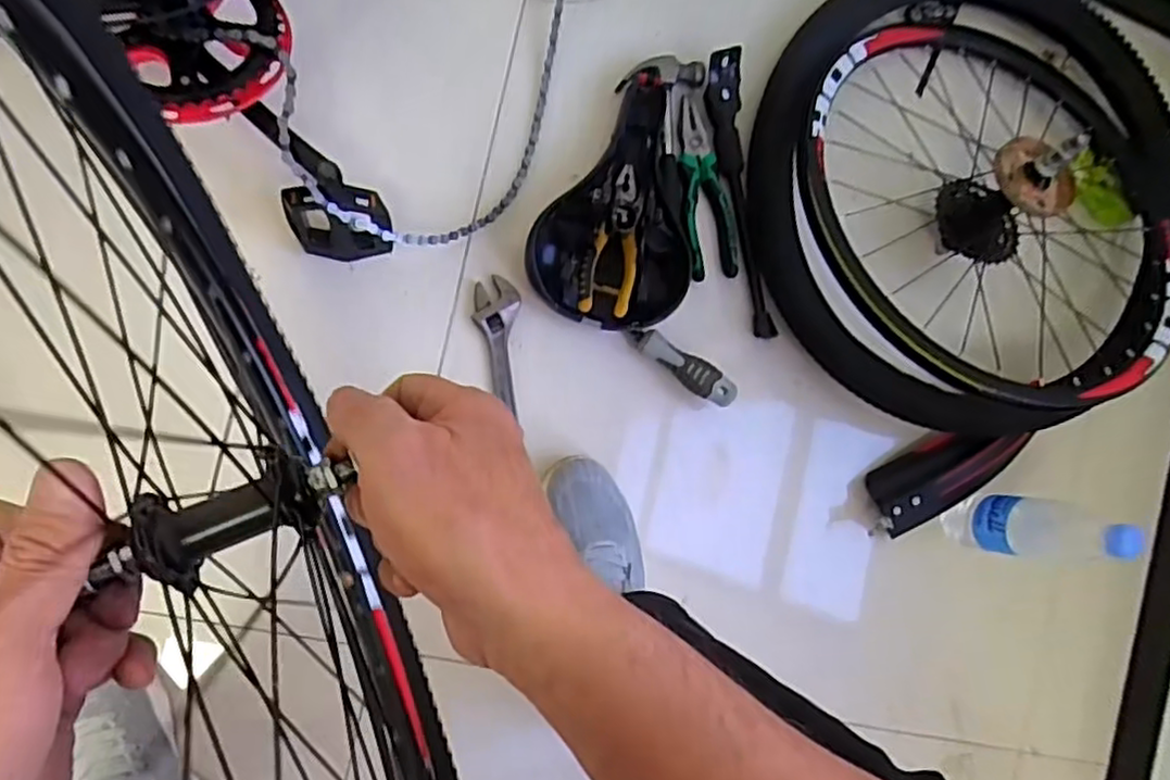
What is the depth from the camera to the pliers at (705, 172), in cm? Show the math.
Edges: (697, 86), (726, 277)
Physical span parallel to the image plane ≈ 20.6 cm
Apparent span = √((726 - 697)² + (277 - 86)²) = 193 px
Focal length ≈ 740 px
Distance = focal length × physical span / apparent span = 740 × 20.6 / 193 = 79.0 cm
